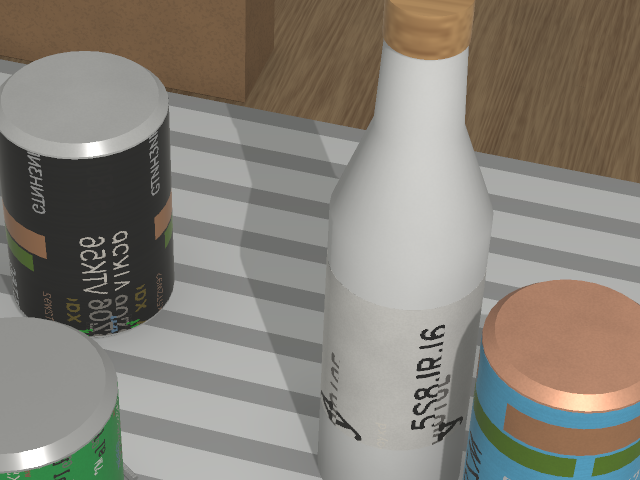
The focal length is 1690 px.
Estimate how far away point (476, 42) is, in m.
2.39
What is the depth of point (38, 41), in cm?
228.9
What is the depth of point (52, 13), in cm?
225.2
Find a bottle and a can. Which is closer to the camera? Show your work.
Bottle: at (406, 262), depth ~ 59.6 cm
Can: at (87, 191), depth ~ 69.8 cm
Compare the depths: 59.6 < 69.8
Closer to the camera: bottle
